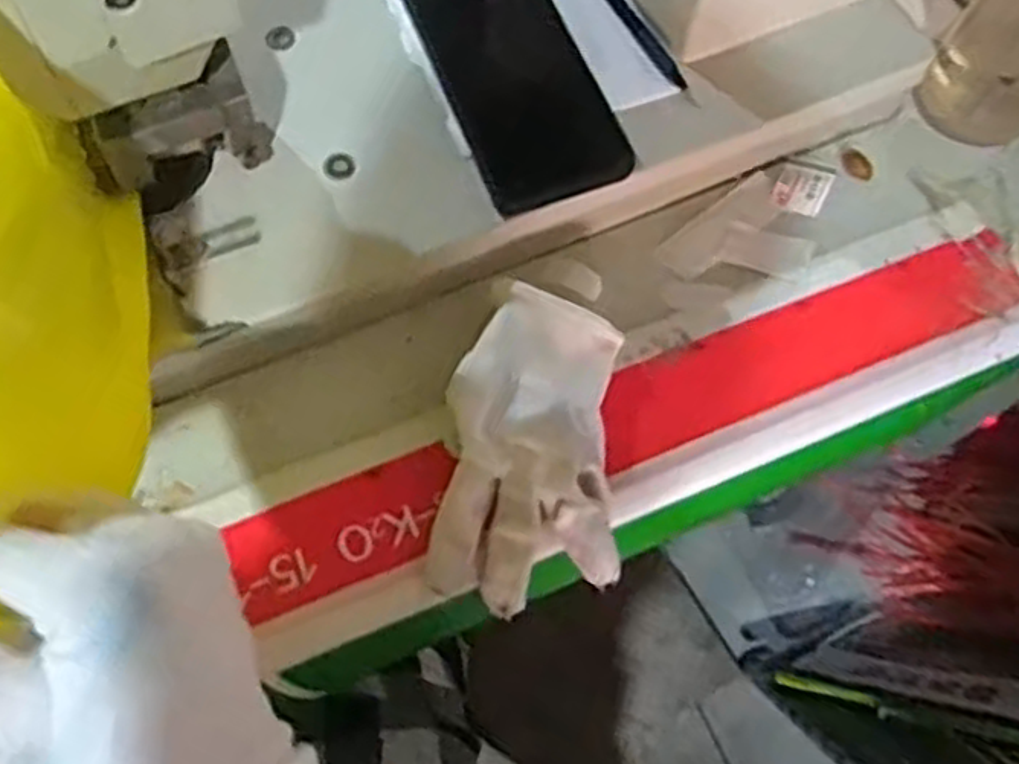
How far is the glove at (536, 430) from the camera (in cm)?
48.4
